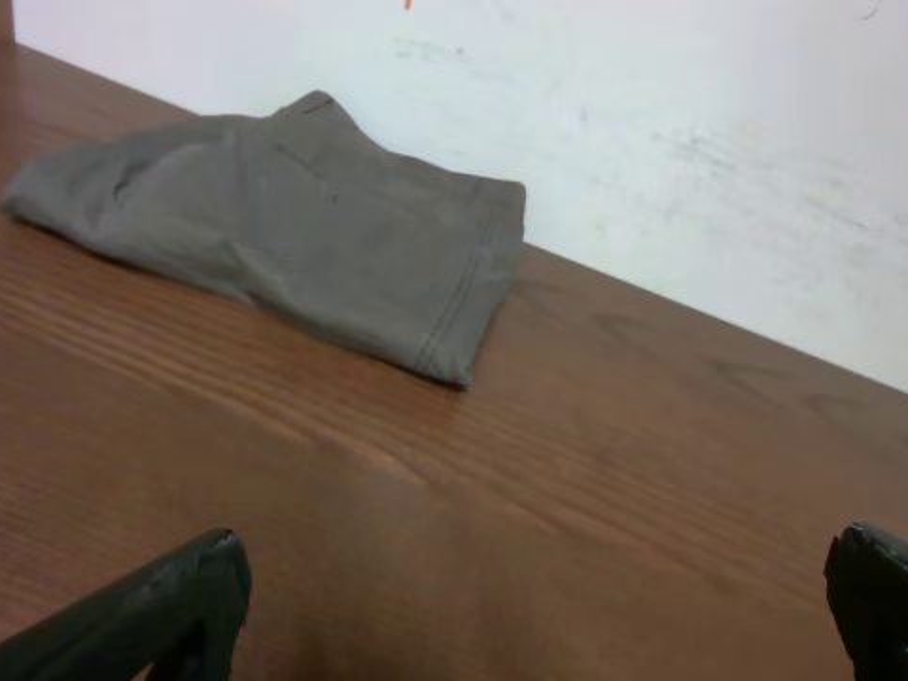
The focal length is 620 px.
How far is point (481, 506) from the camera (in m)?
0.32
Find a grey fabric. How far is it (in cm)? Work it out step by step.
Position in the image: (263, 209)
Endpoints: (122, 139), (508, 285)
Span in pixels = sqrt((508 - 122)^2 + (285 - 139)^2) = 413 px
Real span: about 28.0 cm
Depth = focal length * real span / span in pixels = 620 * 28.0 / 413 = 42.0 cm
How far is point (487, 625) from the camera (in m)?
0.27
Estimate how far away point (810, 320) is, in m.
0.61
